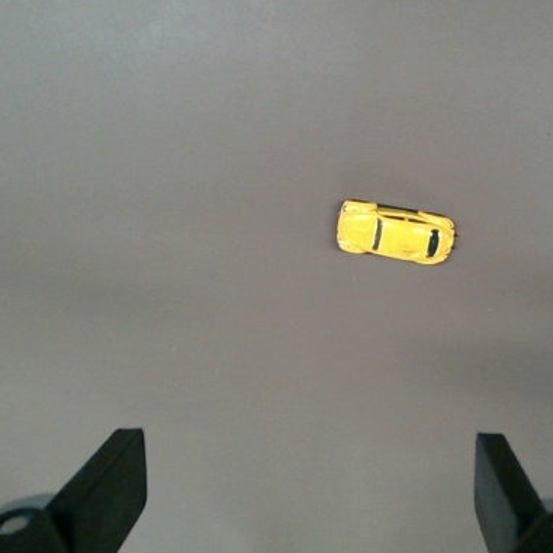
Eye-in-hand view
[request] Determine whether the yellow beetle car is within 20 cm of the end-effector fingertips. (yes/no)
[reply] No
